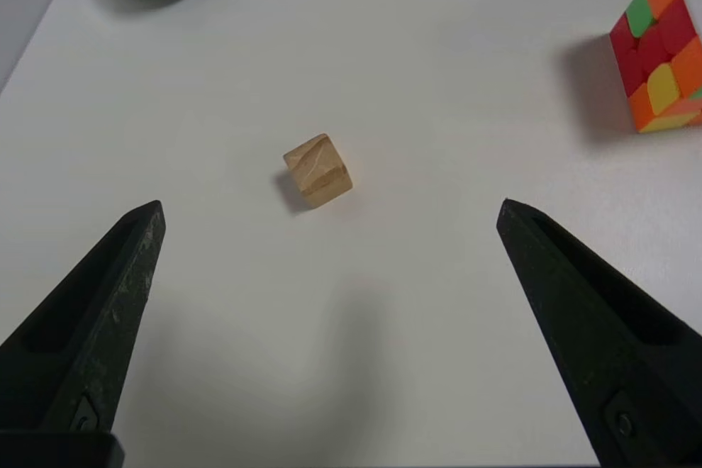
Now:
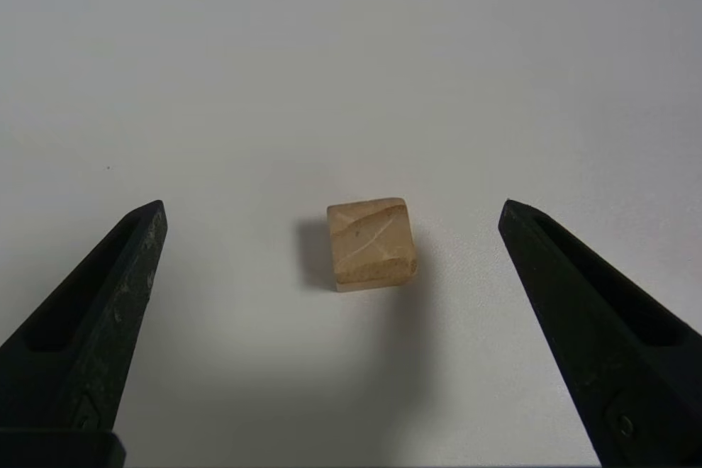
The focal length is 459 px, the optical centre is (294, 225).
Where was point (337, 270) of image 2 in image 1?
[301, 189]
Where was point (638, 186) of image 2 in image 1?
[477, 71]
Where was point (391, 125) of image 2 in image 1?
[311, 93]
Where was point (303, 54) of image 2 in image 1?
[240, 71]
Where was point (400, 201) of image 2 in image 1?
[324, 135]
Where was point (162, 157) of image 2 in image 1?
[175, 170]
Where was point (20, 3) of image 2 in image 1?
[46, 109]
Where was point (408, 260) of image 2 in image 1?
[340, 167]
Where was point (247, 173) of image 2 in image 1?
[232, 159]
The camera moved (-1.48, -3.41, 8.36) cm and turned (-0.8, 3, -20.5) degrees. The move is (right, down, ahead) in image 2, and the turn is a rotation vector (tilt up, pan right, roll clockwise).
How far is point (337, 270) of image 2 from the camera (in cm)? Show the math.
Match in image 1: (301, 189)
Lens distortion: small
With the camera's turn undone = (301, 189) rotated by (0.8, -3, 20.5) degrees = (291, 183)
Parallax in y = 183 - 270 = -87 px
Pixels from centre = 183 - 225 = -42 px
Depth = (focal length * move down - pixels from centre * move ahead) / parallax = (459 * (-3.41) - (-42) * 8.36) / (-87) = (-1565.19 - (-351.12)) / (-87) = -1214.07 / (-87) = 14.0 cm
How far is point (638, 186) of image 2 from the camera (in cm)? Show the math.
Match in image 1: (477, 71)
Lens distortion: small
With the camera's turn undone = (477, 71) rotated by (0.8, -3, 20.5) degrees = (493, 136)
Parallax in x = 493 - 638 = -145 px
Pixels from centre = 493 - 294 = 199 px
Depth = (focal length * move right - pixels from centre * move ahead) / parallax = (459 * (-1.48) - 199 * 8.36) / (-145) = (-679.32 - 1663.64) / (-145) = -2342.96 / (-145) = 16.2 cm
